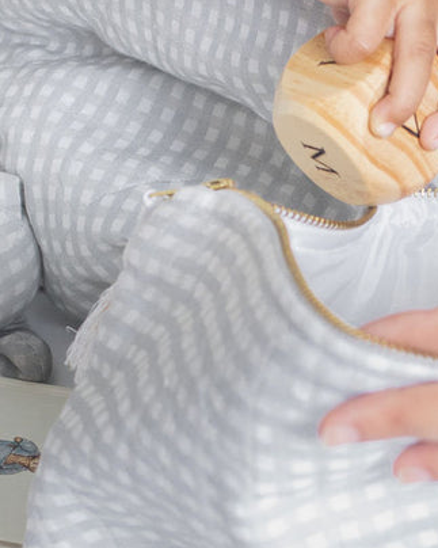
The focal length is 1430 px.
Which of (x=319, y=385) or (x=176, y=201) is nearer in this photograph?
(x=319, y=385)

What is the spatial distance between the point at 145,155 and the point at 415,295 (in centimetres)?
33

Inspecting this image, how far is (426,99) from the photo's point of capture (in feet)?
2.57

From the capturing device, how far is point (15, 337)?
1.08 meters

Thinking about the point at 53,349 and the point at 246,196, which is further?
the point at 53,349

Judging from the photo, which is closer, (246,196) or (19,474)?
(246,196)

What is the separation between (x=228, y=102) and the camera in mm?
1076

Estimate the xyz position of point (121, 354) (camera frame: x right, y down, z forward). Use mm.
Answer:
(-52, 43, 788)

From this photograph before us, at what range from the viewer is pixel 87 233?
1046mm

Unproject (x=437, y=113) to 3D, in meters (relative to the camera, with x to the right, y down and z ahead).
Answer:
(0.12, -0.09, 0.78)

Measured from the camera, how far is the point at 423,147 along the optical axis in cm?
77

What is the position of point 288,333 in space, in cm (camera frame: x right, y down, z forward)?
(3, 3, 67)

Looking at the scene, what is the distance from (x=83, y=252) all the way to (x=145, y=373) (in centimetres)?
31

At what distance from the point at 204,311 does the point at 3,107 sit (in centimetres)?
43

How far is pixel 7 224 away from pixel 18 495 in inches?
8.2

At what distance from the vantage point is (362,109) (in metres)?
0.74

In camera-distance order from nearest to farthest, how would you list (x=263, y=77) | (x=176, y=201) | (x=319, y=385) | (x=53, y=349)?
(x=319, y=385)
(x=176, y=201)
(x=263, y=77)
(x=53, y=349)

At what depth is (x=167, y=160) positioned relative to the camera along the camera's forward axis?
1064 millimetres

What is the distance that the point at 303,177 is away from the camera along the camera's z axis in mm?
1041

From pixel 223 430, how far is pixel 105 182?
1.25ft

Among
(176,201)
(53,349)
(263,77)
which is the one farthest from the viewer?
(53,349)

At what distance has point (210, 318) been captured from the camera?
28.8 inches

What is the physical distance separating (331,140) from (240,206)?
59mm
